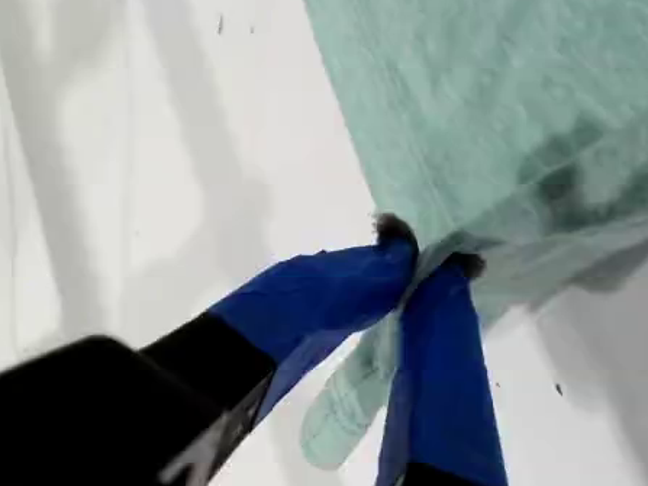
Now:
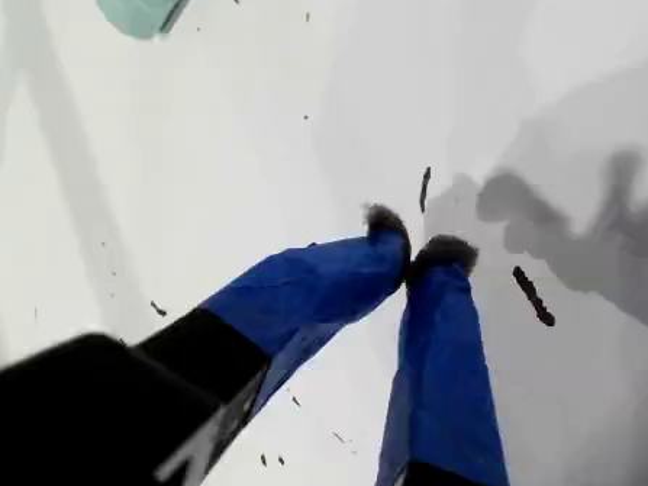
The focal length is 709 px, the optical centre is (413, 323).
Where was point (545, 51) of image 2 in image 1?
out of view
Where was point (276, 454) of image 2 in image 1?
out of view
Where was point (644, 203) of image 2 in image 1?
out of view
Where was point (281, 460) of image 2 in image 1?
out of view
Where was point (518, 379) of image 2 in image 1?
out of view
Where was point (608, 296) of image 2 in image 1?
out of view
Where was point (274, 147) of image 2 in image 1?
out of view
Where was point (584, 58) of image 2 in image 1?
out of view
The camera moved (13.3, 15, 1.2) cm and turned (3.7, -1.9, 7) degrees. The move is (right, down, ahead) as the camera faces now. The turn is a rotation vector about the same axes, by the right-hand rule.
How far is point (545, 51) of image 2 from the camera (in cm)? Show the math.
In image 1: out of view, so can't triangulate
Depth ≈ 17.2 cm
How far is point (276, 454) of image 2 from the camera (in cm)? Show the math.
In image 1: out of view, so can't triangulate
Depth ≈ 26.2 cm
